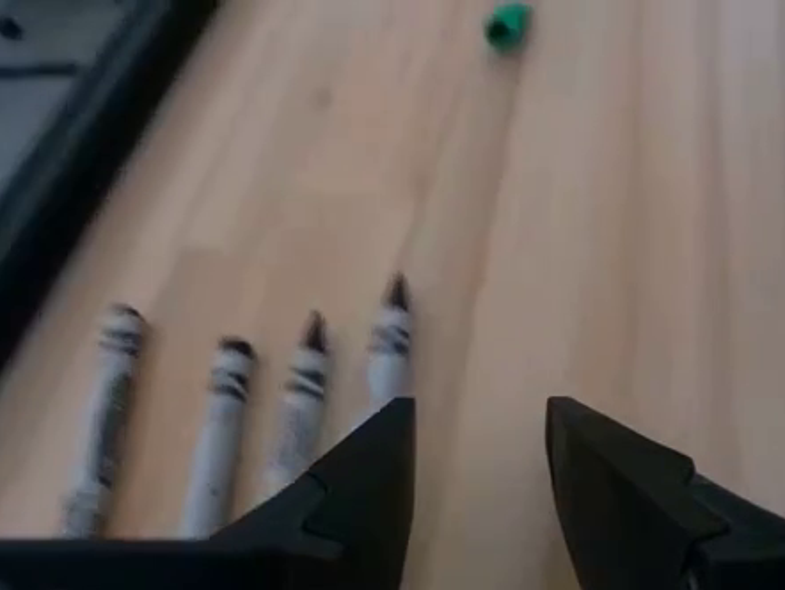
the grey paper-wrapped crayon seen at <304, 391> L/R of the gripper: Left.
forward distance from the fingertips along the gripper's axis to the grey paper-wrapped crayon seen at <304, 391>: 2.1 cm.
